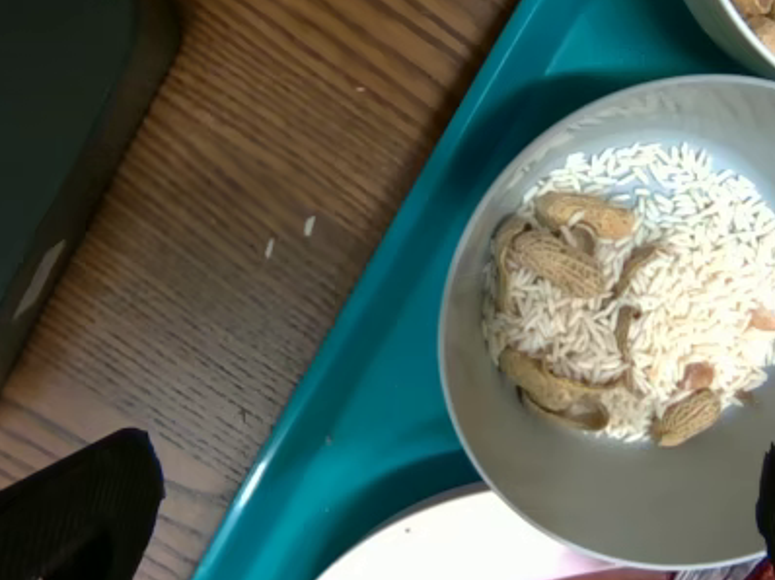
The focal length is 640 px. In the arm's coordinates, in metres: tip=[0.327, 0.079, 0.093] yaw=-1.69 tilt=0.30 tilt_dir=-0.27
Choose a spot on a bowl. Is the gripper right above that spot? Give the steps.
Bowl: at (647, 505)
Going straight down, the gripper lands at: (447, 352)
Gap right in the picture ≈ 0.055 m
Gap up in the picture ≈ -0.050 m
Picture right, in the arm's axes = (cos(yaw), sin(yaw)) = (cos(-1.69), sin(-1.69)) = (-0.119, -0.993)
Picture up, in the arm's axes = (-sin(yaw), cos(yaw)) = (0.993, -0.119)
Move = gap right · picture right + gap up · picture up = 0.055 · (-0.119, -0.993) + (-0.050) · (0.993, -0.119) = (-0.056, -0.049) m
New position = tip + move = (0.327, 0.079) + (-0.056, -0.049) = (0.271, 0.030) m
Length of the move = √((-0.056)² + (-0.049)²) = 0.074 m
Lined up (within 0.02 m)? 0.074 ≥ 0.02, so no
